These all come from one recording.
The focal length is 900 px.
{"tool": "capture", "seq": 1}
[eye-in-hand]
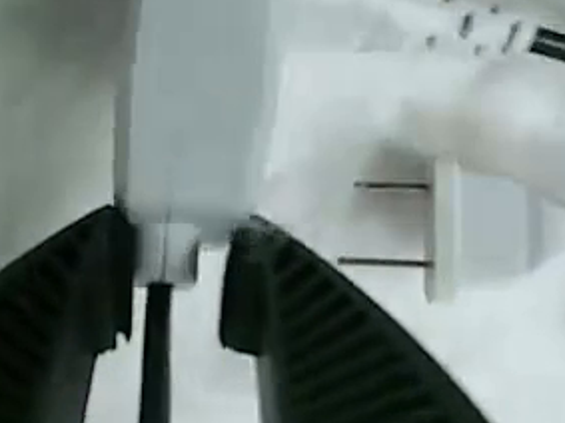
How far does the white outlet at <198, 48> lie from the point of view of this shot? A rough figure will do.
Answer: approx. 130 mm
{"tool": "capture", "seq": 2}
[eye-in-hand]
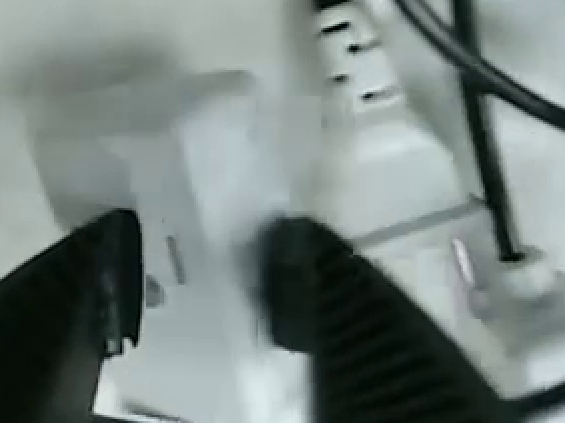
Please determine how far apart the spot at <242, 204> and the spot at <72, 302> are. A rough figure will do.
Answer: approx. 30 mm
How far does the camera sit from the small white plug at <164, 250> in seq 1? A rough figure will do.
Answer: approx. 131 mm
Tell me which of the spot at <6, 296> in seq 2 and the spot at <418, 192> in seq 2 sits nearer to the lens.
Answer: the spot at <6, 296> in seq 2
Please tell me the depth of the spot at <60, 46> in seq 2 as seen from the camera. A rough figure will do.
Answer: approx. 131 mm
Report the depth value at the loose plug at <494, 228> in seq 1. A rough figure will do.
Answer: approx. 147 mm
